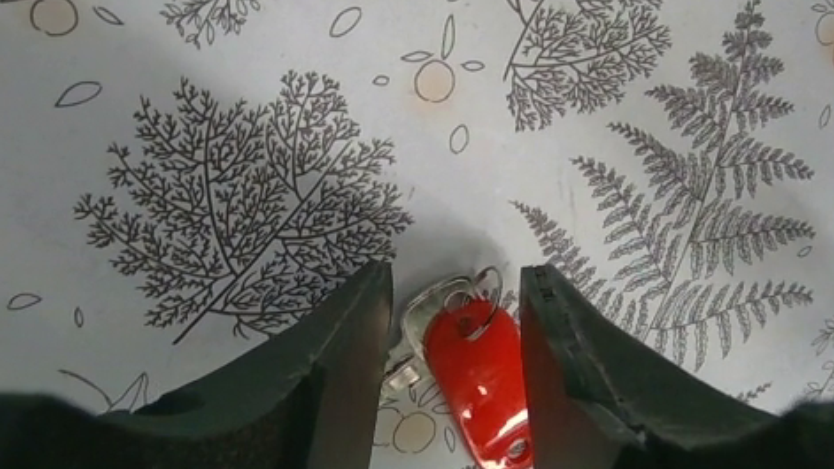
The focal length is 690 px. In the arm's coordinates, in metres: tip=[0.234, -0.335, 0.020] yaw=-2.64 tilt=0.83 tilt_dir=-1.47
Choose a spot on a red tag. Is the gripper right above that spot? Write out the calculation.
Red tag: pixel (473, 358)
Where the gripper would land: (438, 270)
Error right in the picture ≈ 0.006 m
Error up in the picture ≈ -0.019 m
Picture right, in the arm's axes = (cos(yaw), sin(yaw)) = (cos(-2.64), sin(-2.64)) = (-0.877, -0.481)
Picture up, in the arm's axes = (-sin(yaw), cos(yaw)) = (0.481, -0.877)
Move = error right * picture right + error up * picture up = 0.006 * (-0.877, -0.481) + (-0.019) * (0.481, -0.877) = (-0.014, 0.014) m
New position = tip + move = (0.234, -0.335) + (-0.014, 0.014) = (0.220, -0.321) m
Length of the move = sqrt((-0.014)^2 + 0.014^2) = 0.01980 m
Lined up (within 0.02 m)? 0.01980 < 0.02, so yes
